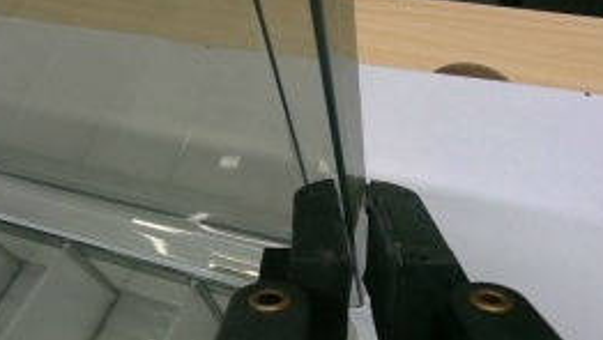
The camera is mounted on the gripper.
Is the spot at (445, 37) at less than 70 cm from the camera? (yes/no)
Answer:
yes
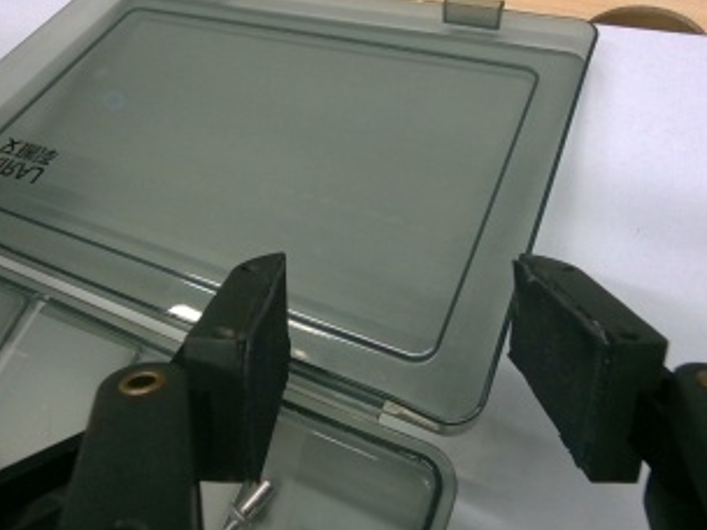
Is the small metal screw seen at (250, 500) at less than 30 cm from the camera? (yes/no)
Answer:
yes
